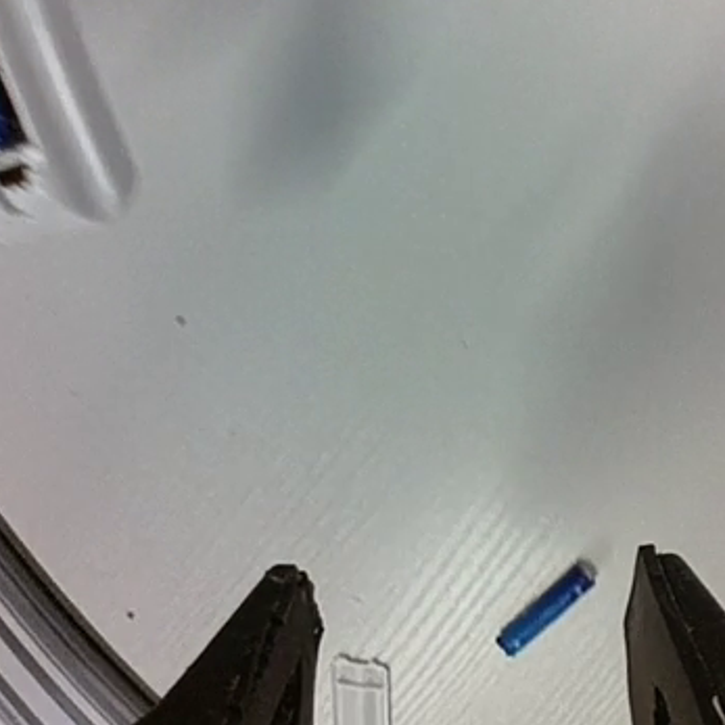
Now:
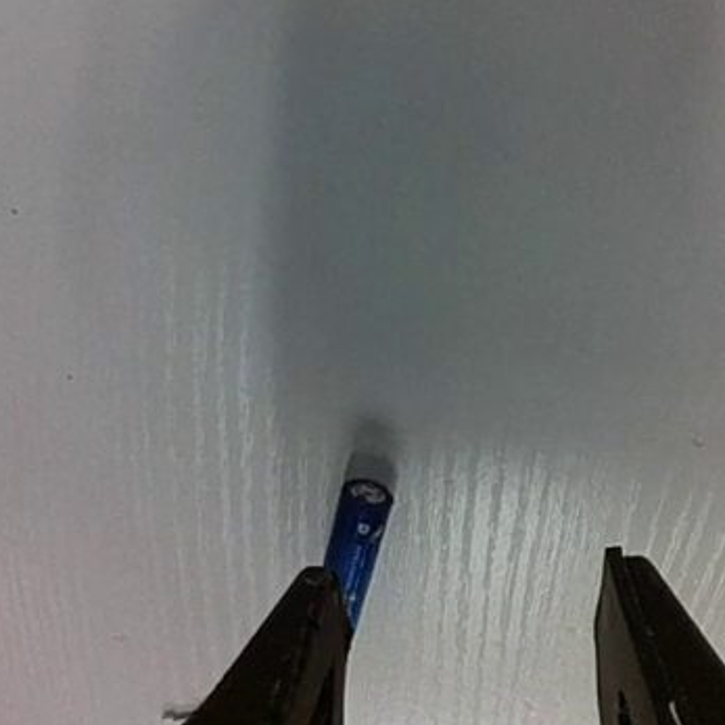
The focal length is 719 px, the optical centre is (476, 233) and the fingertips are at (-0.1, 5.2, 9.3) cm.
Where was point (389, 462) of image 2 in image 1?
[595, 563]
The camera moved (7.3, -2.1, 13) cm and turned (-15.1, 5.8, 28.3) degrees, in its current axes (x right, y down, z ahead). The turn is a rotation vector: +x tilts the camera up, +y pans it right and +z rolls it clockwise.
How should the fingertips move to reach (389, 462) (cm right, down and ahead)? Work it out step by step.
In image 1: (595, 563)
Lens distortion: too large to triangulate
Depth by eye ≈ 13.3 cm
Right of the camera ≈ -1.7 cm
Down from the camera ≈ 4.4 cm
Offset = (right, down, depth) - fingertips = (-1.7, 4.4, 13.3) - (-0.1, 5.2, 9.3) = (-1.6, -0.8, 4.0) cm
Is that point where the fingertips would close? no
